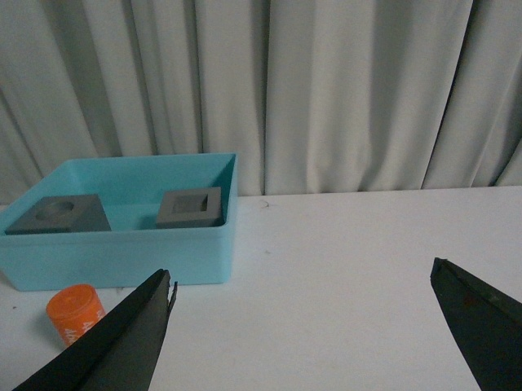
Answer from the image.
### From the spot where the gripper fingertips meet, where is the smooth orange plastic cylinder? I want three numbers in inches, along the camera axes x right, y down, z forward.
(-7.6, 3.4, 8.6)

